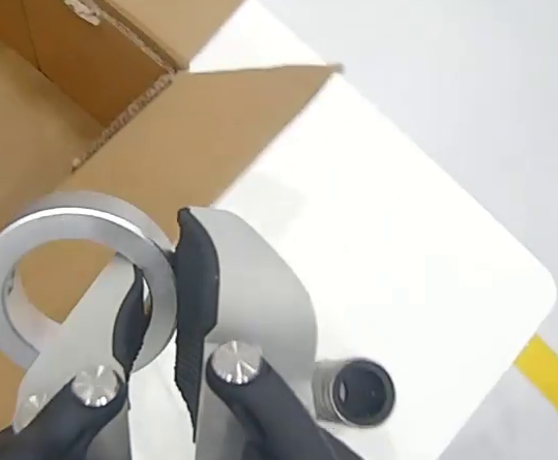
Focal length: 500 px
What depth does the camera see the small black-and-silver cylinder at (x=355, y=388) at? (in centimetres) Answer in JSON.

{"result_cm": 37.3}

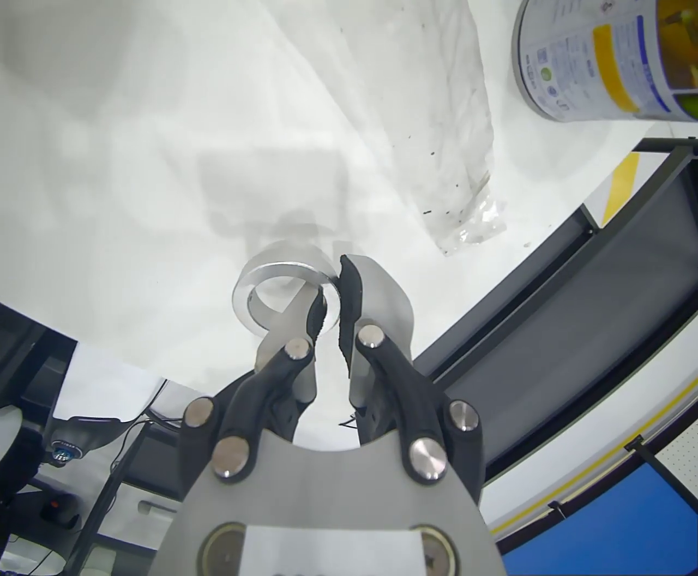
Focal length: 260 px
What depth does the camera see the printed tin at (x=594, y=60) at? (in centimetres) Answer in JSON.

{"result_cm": 7.2}

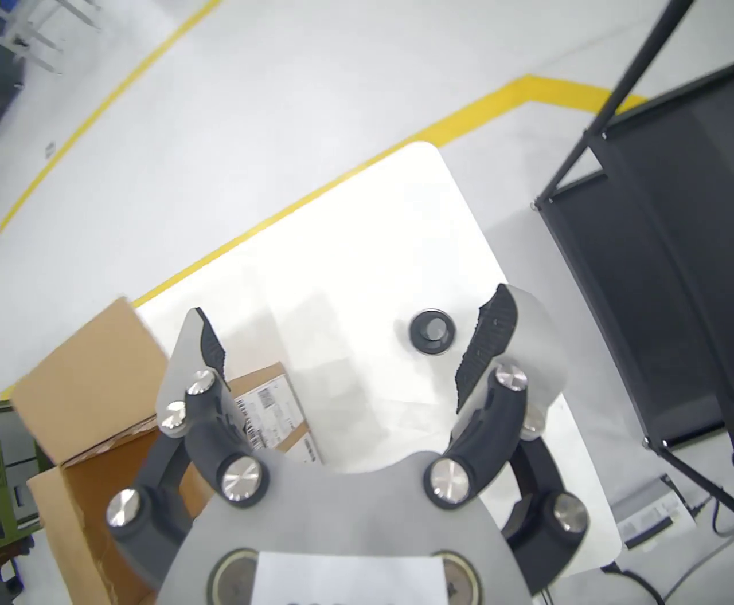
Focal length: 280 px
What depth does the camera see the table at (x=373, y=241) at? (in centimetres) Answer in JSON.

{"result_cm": 38.9}

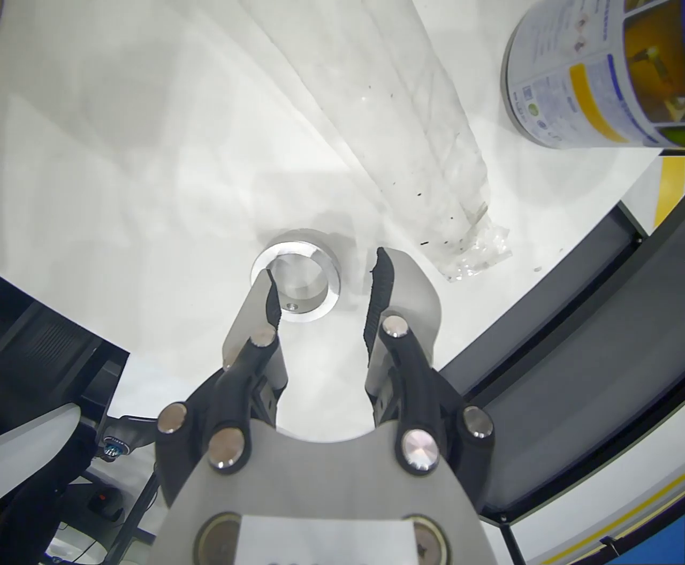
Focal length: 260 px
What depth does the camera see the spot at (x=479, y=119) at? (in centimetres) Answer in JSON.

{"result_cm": 11.3}

